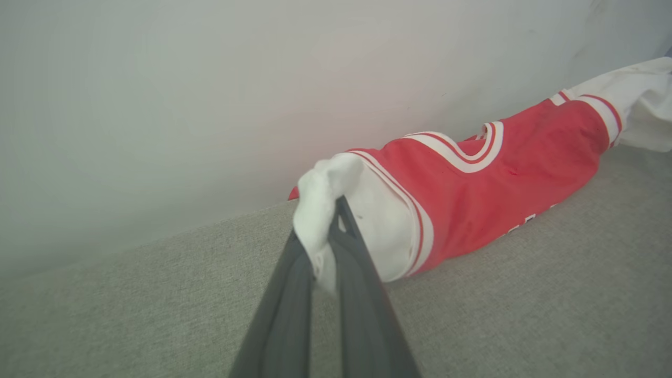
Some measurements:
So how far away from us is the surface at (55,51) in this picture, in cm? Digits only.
21.5
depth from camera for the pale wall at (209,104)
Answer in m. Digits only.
0.286
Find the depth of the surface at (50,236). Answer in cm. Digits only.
31.8
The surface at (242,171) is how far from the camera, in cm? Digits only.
35.5
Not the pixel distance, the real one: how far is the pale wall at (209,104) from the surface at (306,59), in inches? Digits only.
4.7
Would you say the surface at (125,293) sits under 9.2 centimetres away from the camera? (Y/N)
N
